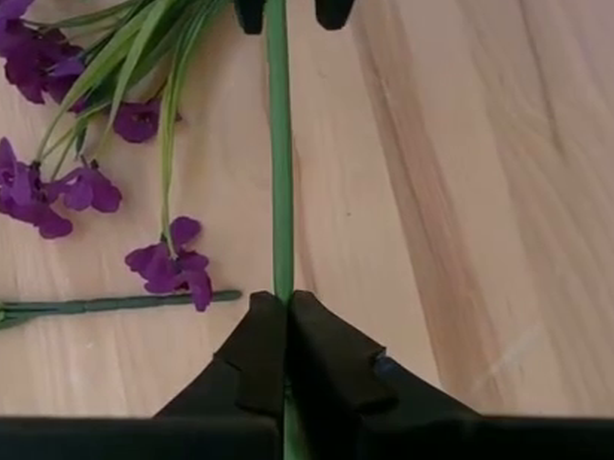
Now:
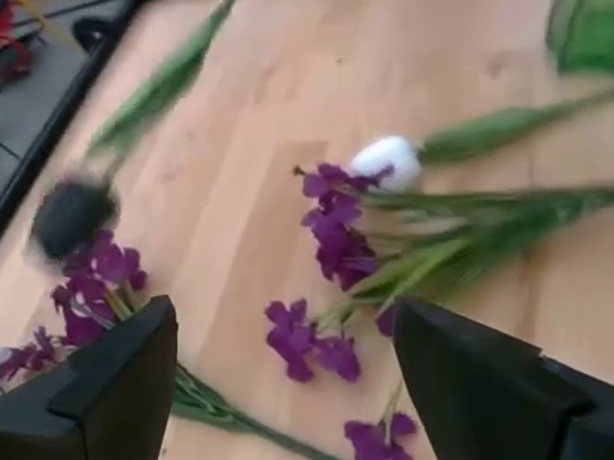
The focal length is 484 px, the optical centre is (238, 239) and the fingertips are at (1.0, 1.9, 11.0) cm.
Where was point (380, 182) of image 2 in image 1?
out of view
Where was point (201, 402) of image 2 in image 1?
out of view
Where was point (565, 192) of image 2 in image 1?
out of view
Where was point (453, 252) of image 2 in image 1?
[165, 10]
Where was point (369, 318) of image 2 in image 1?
[105, 129]
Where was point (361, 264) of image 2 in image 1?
[69, 67]
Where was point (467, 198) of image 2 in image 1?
out of view
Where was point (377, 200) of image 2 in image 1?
out of view
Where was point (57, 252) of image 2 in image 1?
out of view
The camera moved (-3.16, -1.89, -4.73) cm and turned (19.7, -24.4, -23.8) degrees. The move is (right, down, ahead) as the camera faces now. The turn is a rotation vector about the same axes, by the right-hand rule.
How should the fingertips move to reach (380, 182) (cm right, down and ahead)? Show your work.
Match in image 1: out of view, so can't triangulate
Estimated depth ≈ 31.1 cm
Right of the camera = (x − centre x) × depth ÷ focal length = (380 − 238) × 31.1 ÷ 484 = 9.1 cm
Down from the camera = (y − centre y) × depth ÷ focal length = (182 − 239) × 31.1 ÷ 484 = -3.7 cm
From the fingertips = (right, down, depth) − fingertips = (9.1, -3.7, 31.1) − (1.0, 1.9, 11.0) = (8.1, -5.6, 20.1) cm
Would the fingertips close on that exact spot? no
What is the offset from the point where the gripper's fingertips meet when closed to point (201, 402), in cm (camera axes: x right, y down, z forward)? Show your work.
Match in image 1: out of view, so can't triangulate
Estimated depth ≈ 30.2 cm
Right of the camera = (x − centre x) × depth ÷ focal length = (201 − 238) × 30.2 ÷ 484 = -2.3 cm
Down from the camera = (y − centre y) × depth ÷ focal length = (402 − 239) × 30.2 ÷ 484 = 10.2 cm
From the fingertips = (right, down, depth) − fingertips = (-2.3, 10.2, 30.2) − (1.0, 1.9, 11.0) = (-3.3, 8.3, 19.2) cm
Would the fingertips close on that exact spot? no
